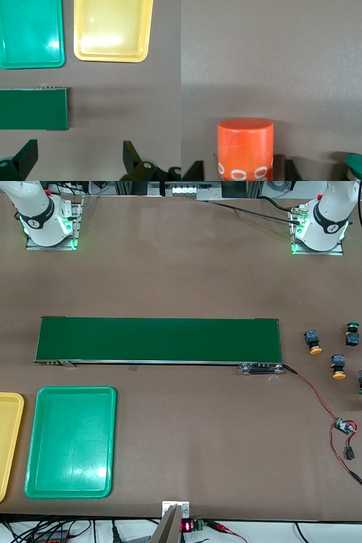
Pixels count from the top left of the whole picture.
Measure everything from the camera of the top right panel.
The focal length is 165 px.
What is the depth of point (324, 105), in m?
0.149
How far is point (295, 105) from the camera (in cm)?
15.2
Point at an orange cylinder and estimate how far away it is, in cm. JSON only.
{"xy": [245, 144], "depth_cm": 11.9}
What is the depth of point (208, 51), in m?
0.155
